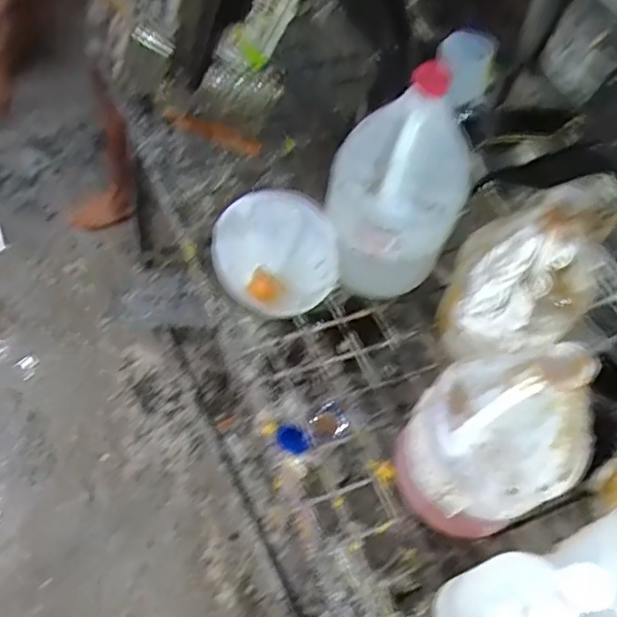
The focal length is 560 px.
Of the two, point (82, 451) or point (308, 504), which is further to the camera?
point (82, 451)

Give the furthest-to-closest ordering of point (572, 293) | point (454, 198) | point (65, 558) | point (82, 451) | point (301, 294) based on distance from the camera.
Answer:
point (82, 451), point (65, 558), point (301, 294), point (454, 198), point (572, 293)

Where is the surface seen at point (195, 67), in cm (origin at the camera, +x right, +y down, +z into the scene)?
(-15.0, -31.9, 74.4)

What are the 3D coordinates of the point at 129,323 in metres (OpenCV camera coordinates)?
(-0.490, 0.042, 1.534)

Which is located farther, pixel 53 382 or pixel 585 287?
pixel 53 382

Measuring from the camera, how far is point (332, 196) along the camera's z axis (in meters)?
0.745

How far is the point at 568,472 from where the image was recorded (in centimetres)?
51.7

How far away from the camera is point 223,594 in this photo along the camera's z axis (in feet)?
4.185

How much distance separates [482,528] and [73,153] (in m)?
1.861

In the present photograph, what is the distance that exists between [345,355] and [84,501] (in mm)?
906

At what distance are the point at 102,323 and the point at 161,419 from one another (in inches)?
13.04

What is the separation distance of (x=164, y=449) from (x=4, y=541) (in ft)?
1.309

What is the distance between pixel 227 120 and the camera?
0.897m

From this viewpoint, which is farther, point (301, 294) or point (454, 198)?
point (301, 294)

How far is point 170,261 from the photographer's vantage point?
155.0 centimetres

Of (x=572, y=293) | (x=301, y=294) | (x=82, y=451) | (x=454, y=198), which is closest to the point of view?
(x=572, y=293)

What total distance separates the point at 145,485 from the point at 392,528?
885 millimetres

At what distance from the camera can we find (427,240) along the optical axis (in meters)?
0.724

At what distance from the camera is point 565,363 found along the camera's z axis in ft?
1.525

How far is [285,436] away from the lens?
69.3 centimetres

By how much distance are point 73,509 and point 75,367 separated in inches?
15.92

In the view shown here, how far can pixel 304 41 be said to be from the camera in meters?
1.086

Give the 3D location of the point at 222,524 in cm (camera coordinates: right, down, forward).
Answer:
(-20.6, 51.5, 134.4)
